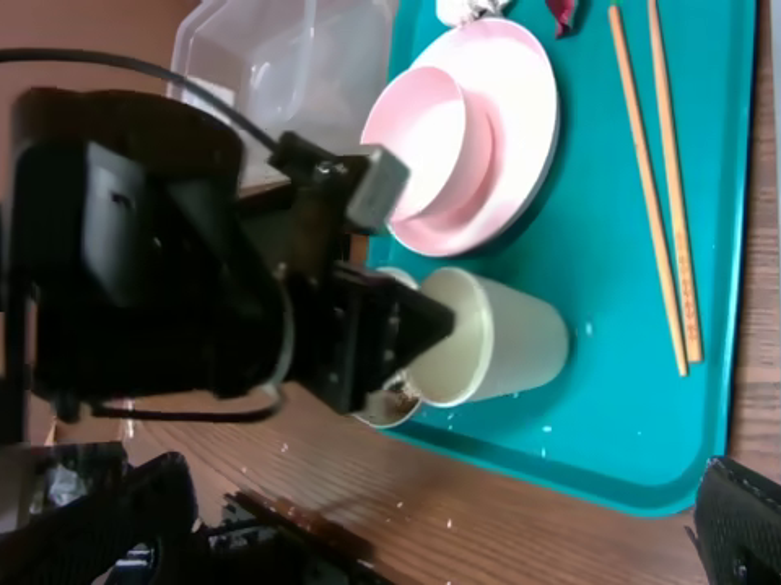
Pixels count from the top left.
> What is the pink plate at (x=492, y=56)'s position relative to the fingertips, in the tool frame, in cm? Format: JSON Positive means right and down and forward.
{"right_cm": 3.4, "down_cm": -6.7, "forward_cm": 35.8}
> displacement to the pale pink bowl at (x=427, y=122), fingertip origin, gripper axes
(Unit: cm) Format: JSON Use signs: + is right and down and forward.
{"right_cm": -1.5, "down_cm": -1.9, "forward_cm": 36.0}
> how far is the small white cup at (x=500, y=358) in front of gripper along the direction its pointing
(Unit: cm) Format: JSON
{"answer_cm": 17.4}
